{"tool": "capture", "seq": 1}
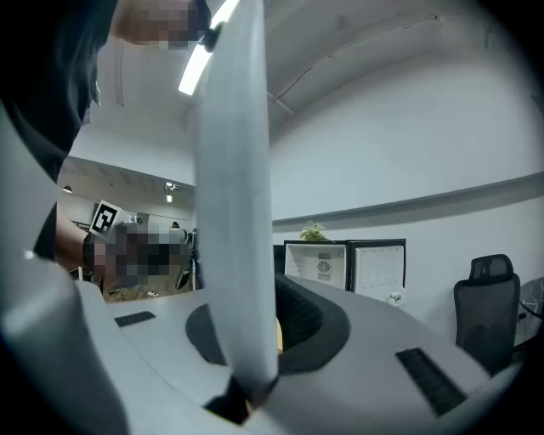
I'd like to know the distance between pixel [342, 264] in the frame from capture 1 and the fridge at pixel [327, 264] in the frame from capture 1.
Around 97 mm.
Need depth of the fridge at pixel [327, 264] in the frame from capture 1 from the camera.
Close to 774 mm.
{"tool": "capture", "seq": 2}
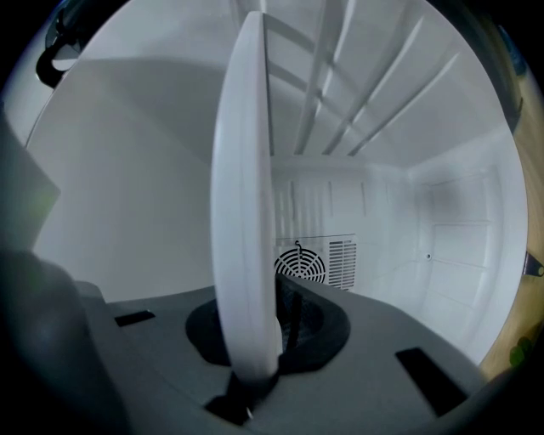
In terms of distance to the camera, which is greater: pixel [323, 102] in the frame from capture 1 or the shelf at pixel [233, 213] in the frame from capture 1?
Farther: pixel [323, 102] in the frame from capture 1
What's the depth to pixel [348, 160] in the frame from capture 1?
1016 mm from the camera.
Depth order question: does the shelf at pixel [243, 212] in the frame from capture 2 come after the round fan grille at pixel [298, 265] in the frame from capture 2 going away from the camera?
nope
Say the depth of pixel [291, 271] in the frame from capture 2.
Roughly 179 mm from the viewpoint.
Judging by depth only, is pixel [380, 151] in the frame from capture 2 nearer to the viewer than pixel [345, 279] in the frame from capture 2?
yep
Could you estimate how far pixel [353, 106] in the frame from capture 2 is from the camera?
Approximately 75 mm.
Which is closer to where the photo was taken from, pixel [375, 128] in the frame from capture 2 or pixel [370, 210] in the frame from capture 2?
Pixel [375, 128] in the frame from capture 2, I think.
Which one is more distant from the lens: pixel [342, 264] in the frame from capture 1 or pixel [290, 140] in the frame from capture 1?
Pixel [290, 140] in the frame from capture 1 is further.
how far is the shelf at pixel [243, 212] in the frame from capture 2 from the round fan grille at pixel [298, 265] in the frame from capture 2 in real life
Roughly 154 mm.
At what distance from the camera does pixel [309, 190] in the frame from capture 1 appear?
Roughly 1326 mm.
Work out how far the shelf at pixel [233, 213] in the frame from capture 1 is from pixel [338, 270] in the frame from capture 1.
Close to 861 mm.
